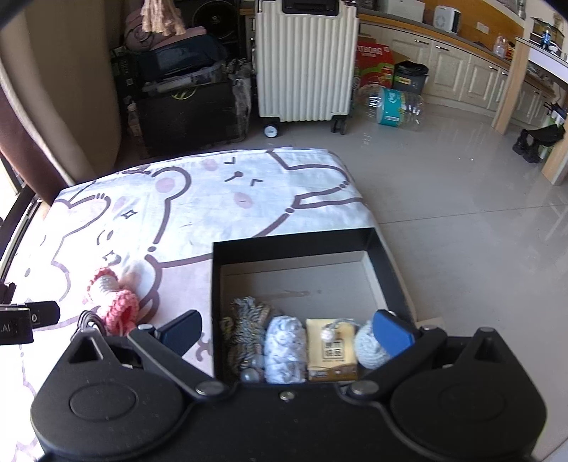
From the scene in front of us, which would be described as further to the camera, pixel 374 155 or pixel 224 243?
pixel 374 155

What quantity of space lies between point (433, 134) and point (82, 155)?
1370 mm

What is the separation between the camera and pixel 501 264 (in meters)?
0.583

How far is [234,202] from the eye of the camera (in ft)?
1.454

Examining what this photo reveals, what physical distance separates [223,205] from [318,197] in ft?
0.539

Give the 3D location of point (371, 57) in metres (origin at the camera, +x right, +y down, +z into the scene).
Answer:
(0.383, -0.885, 0.964)

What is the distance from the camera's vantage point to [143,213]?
428 millimetres

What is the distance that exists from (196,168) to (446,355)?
0.531 metres

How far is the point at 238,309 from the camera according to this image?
284 mm

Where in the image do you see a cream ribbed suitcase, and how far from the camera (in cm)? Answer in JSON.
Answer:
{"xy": [305, 60], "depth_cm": 73.1}

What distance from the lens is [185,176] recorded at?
49.0cm

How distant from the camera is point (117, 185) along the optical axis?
0.477 metres

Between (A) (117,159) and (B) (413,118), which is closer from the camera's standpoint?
(A) (117,159)

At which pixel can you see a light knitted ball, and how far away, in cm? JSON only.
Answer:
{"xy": [367, 347], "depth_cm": 23.8}

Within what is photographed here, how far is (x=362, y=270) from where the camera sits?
35.5cm

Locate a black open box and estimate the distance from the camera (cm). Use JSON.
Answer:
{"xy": [291, 247], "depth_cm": 32.4}

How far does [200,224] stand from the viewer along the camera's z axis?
16.07 inches

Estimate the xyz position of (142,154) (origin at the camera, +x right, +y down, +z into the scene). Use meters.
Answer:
(-0.533, -0.338, 0.814)

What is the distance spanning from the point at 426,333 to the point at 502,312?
65.8 centimetres

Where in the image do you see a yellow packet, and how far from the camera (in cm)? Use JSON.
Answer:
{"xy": [330, 350], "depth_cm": 25.9}

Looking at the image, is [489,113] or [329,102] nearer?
[329,102]
